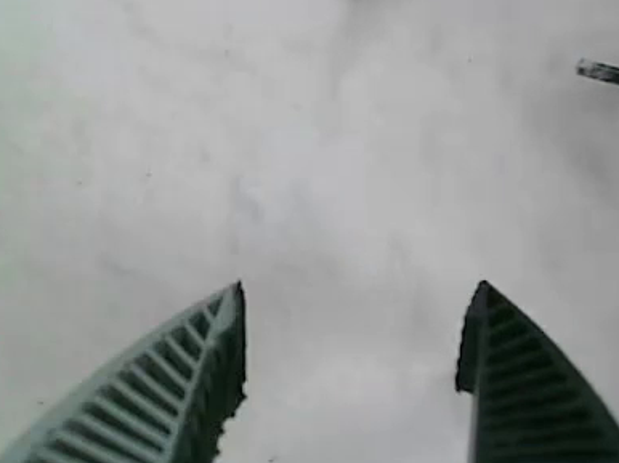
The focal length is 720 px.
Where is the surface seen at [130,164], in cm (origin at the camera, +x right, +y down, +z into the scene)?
(-4.4, -1.7, 17.6)

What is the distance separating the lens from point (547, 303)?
0.518ft

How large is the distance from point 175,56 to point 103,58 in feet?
0.06

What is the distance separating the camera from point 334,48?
0.17 metres

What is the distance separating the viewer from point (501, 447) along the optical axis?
94mm

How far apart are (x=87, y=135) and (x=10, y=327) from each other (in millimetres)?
51

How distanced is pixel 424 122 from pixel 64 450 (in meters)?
0.11

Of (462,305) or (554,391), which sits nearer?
(554,391)

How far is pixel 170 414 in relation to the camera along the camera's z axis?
99mm

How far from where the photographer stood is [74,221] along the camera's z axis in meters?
0.18

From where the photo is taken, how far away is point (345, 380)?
164 mm

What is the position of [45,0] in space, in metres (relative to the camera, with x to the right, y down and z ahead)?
(-0.069, -0.060, 0.184)

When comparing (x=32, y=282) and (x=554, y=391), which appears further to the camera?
(x=32, y=282)

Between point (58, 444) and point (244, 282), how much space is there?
0.08m

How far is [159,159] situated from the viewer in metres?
0.17

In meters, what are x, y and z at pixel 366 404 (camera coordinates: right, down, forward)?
(0.012, 0.038, 0.163)

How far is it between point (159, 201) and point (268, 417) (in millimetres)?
57

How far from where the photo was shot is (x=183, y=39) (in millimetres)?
177

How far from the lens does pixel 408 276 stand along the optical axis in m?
0.16

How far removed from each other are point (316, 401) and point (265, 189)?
4.9 centimetres
